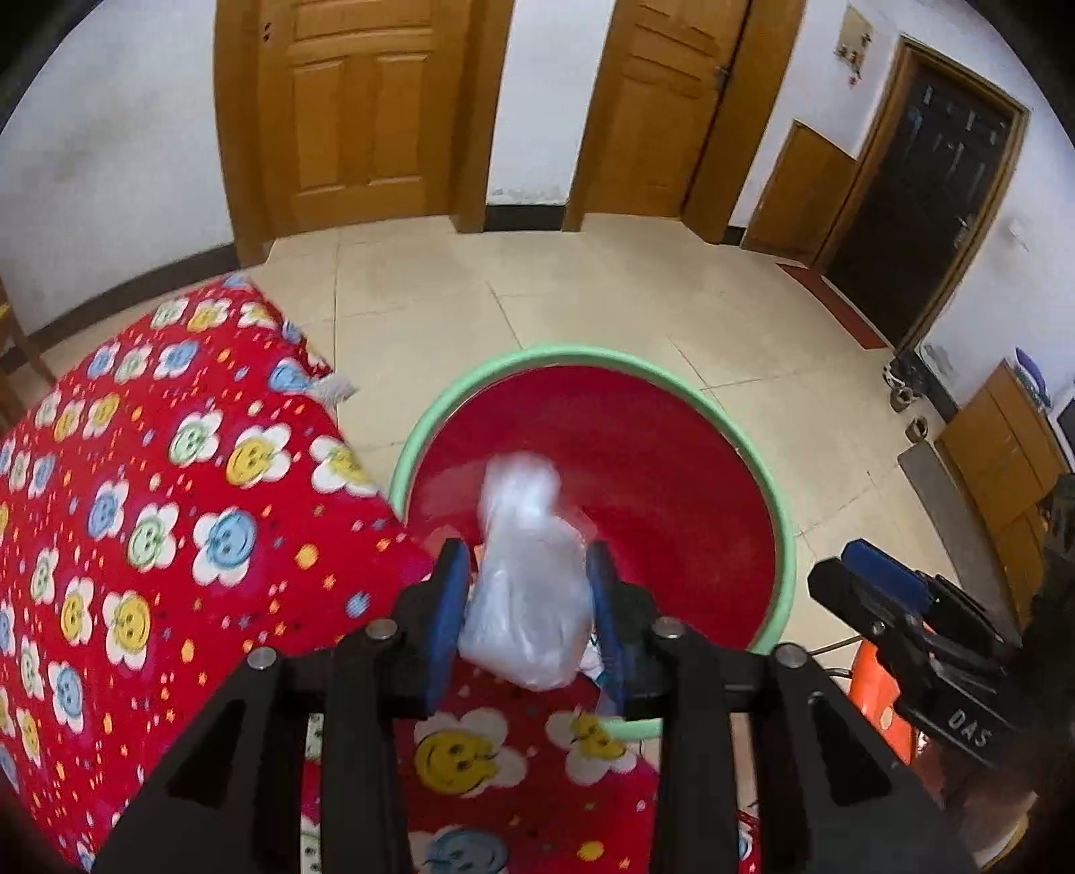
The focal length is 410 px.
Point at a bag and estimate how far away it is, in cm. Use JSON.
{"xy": [528, 626], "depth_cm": 9.6}
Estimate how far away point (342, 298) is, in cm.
113.4
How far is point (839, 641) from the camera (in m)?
0.700
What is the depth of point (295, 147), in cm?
106.1
